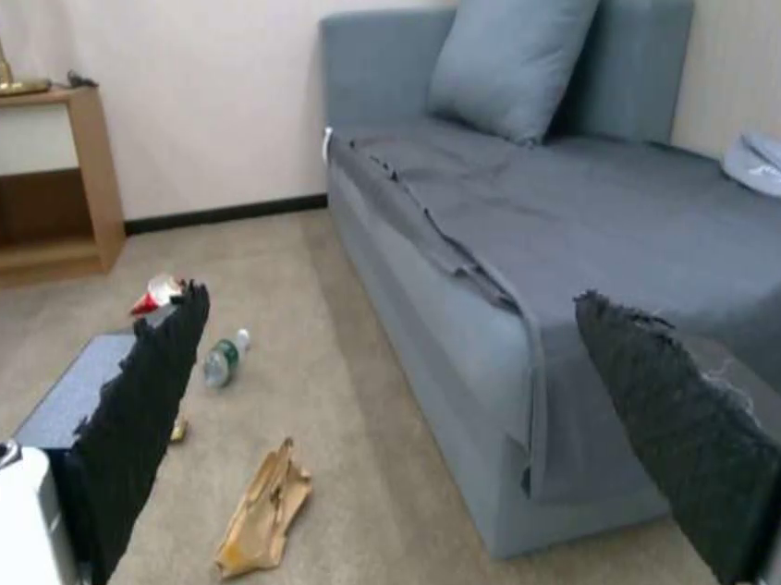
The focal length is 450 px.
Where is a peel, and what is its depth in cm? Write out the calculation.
Position in the image: (262, 515)
Endpoints: (241, 501), (292, 524)
Span in the image = √((292 − 241)² + (524 − 501)²) = 56 px
Physical span ≈ 8.4 cm
Depth = focal length × physical span / span in the image = 450 × 8.4 / 56 = 67.5 cm
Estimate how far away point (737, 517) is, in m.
0.075
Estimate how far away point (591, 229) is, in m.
0.705
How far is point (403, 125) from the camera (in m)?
1.517
